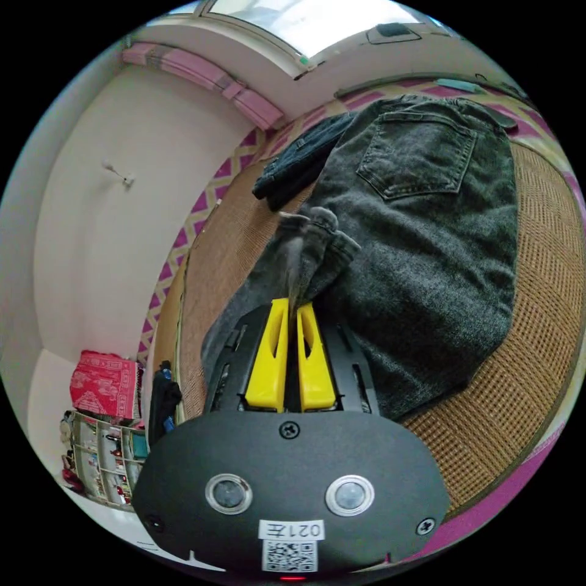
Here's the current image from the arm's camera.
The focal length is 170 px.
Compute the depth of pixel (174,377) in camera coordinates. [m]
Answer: 0.521
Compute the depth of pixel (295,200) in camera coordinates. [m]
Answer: 0.334
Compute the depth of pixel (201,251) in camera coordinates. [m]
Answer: 0.943
